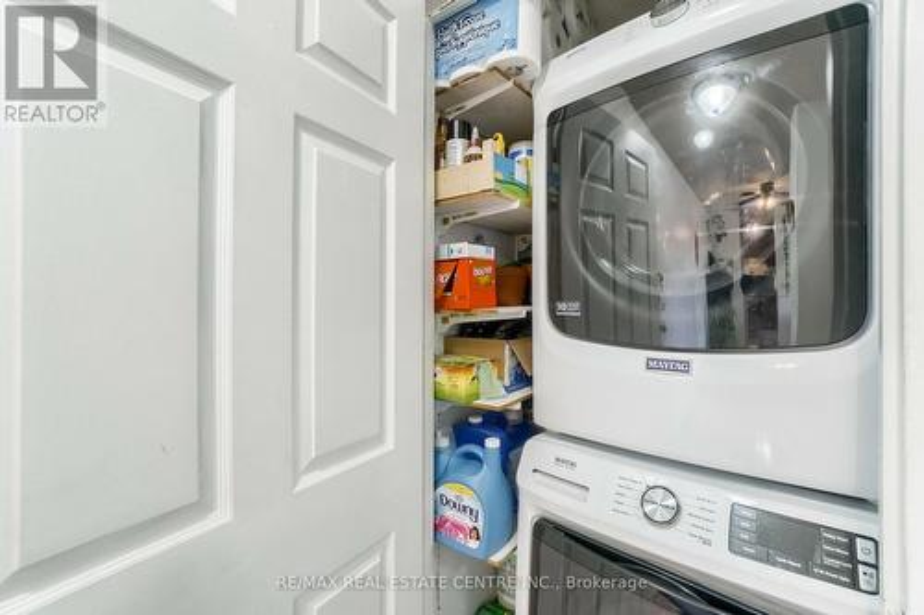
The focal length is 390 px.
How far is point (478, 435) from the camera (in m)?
1.269
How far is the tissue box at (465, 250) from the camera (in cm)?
112.8
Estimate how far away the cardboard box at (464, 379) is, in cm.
113.3
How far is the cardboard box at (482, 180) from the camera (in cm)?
108.2
